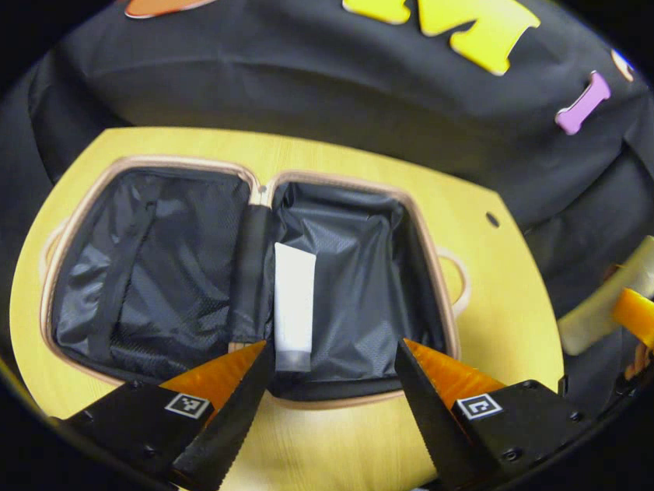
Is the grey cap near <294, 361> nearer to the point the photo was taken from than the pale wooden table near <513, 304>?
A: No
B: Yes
B
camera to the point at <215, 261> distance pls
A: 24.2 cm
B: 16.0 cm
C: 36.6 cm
A
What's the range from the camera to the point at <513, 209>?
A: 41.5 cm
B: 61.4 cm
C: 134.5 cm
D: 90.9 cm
B
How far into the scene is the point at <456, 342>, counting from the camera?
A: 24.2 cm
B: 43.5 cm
A
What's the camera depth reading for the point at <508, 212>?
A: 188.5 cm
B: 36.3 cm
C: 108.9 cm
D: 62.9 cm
D
